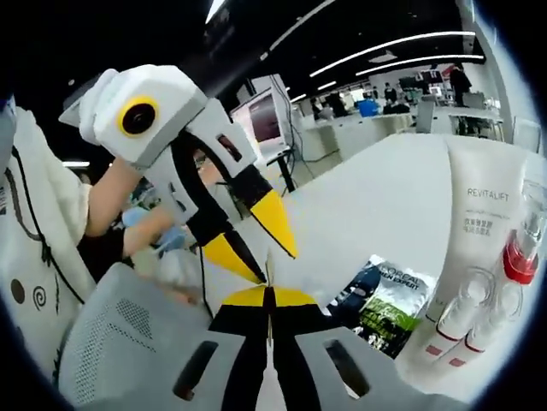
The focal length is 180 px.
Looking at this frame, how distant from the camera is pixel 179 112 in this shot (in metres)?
0.098

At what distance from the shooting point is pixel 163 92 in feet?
0.252

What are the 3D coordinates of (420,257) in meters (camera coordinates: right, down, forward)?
(0.218, 0.074, 0.188)

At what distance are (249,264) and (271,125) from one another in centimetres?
61.2

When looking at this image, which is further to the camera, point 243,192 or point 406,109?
point 406,109

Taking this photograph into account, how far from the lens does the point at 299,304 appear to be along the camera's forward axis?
3.24 inches

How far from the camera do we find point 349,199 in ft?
1.377

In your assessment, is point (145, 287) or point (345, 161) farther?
point (345, 161)

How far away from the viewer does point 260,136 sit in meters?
0.703

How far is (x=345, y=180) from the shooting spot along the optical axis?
528 mm

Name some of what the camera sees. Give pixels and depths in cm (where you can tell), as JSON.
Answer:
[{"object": "white table", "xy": [367, 197], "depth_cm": 39.3}, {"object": "dark green sachet", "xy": [385, 304], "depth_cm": 16.0}, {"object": "clear pouch", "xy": [479, 282]}, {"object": "thin gold-brown foil sachet", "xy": [267, 264]}]

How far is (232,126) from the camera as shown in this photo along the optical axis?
120 millimetres

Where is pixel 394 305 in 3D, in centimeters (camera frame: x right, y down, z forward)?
(14.5, 11.5, 15.1)

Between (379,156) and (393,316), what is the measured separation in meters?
0.647

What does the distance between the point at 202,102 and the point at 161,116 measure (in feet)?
0.110

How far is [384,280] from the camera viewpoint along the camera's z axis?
190mm

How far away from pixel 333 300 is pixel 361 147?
272.5cm

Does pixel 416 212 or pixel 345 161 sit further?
pixel 345 161
